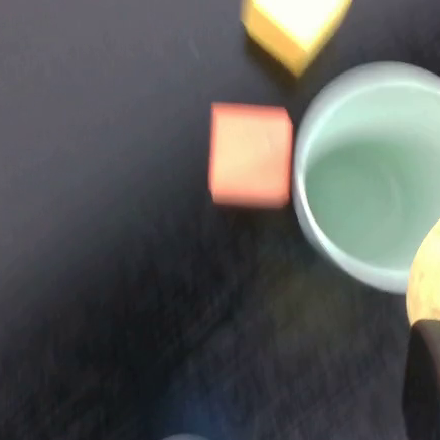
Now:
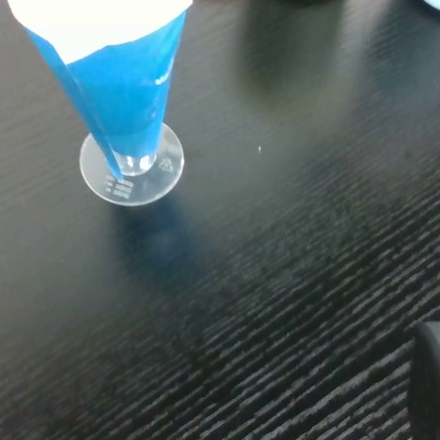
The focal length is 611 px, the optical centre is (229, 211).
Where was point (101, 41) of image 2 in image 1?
out of view
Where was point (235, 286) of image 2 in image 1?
out of view
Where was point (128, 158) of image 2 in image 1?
out of view
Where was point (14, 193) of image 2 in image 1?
out of view
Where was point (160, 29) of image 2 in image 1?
out of view
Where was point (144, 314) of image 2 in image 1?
out of view
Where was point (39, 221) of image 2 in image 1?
out of view
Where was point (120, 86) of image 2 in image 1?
out of view
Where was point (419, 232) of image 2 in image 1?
out of view
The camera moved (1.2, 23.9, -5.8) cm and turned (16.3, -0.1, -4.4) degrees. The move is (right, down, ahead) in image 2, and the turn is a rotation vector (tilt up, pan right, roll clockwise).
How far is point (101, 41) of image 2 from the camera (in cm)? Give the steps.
Match in image 1: out of view, so can't triangulate
Estimated depth ≈ 19.3 cm
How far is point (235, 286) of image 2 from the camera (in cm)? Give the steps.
Match in image 1: out of view, so can't triangulate
Estimated depth ≈ 29.0 cm
